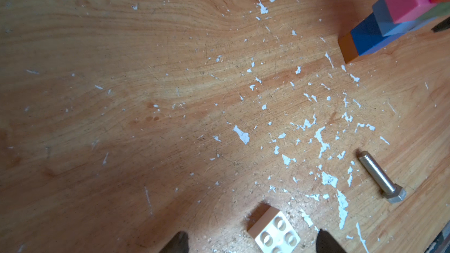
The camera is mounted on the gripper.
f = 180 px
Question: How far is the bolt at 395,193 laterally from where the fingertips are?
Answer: Right by 0.171 m

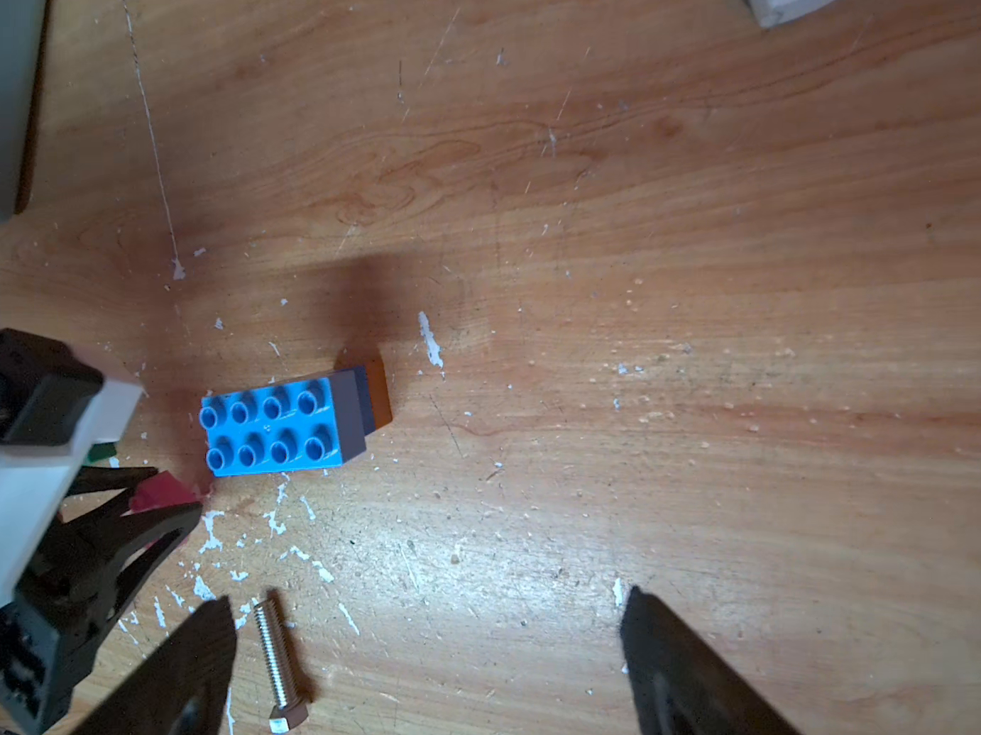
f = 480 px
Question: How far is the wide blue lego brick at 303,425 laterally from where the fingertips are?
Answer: Left by 0.049 m

